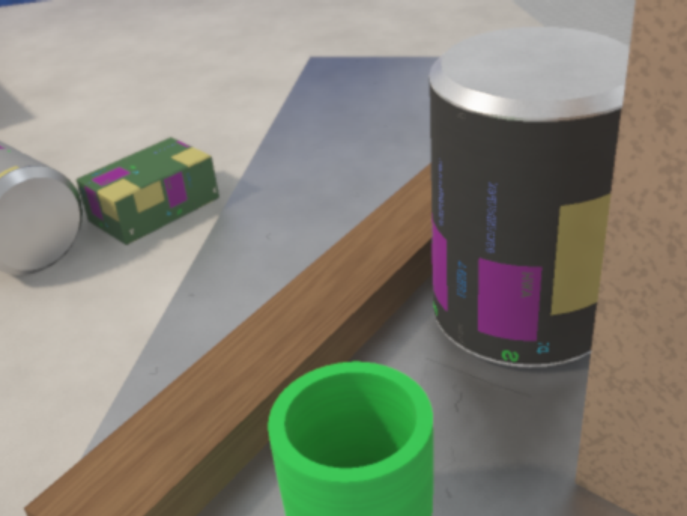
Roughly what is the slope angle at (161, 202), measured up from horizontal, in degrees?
Around 90 degrees
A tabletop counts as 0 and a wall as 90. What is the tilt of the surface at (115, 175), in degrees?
Around 0 degrees
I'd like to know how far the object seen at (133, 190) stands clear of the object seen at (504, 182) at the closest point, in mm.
Around 145 millimeters
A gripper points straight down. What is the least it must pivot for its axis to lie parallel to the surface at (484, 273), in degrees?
Around 0 degrees
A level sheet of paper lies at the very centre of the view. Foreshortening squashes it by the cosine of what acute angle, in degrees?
Around 56 degrees
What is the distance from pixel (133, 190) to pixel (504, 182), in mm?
Around 205 millimeters
